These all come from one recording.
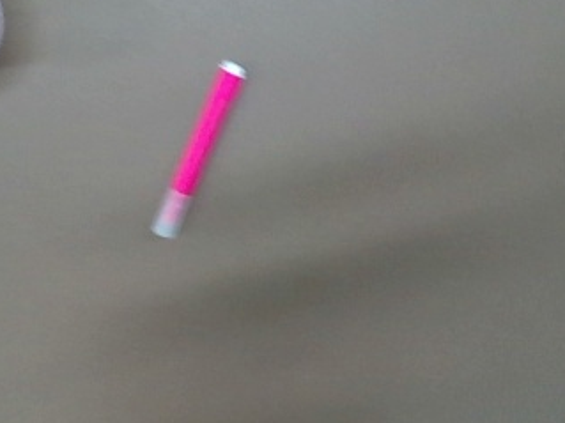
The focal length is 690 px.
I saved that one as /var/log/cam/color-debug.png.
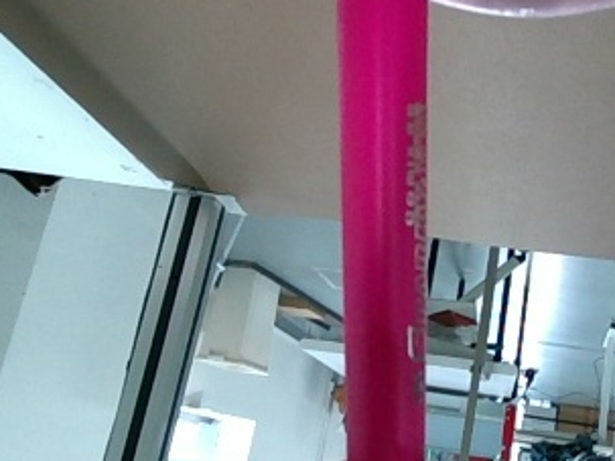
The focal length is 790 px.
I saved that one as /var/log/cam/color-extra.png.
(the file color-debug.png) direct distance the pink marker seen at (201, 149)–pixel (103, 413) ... 23.0 cm
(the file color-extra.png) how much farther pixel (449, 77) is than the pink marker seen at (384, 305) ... 27.3 cm
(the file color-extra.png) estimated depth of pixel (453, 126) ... 46.6 cm
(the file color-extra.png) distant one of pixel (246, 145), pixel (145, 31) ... pixel (246, 145)
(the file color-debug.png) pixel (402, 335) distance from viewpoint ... 51.5 cm
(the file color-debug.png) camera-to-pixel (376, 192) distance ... 48.8 cm
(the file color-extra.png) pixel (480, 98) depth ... 42.0 cm
